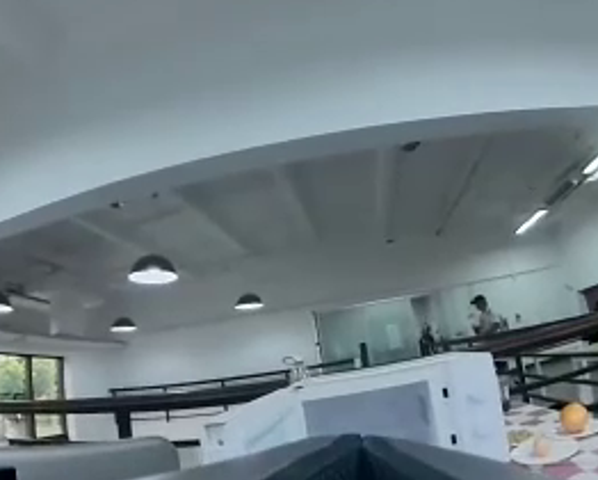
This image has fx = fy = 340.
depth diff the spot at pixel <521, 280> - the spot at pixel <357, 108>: 2.7 m
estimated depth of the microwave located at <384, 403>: 0.7 m
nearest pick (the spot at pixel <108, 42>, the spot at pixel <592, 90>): the spot at pixel <592, 90>
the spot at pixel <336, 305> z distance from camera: 5.0 m
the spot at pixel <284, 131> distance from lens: 1.8 m
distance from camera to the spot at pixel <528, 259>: 4.5 m
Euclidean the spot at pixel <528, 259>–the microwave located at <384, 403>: 5.0 m
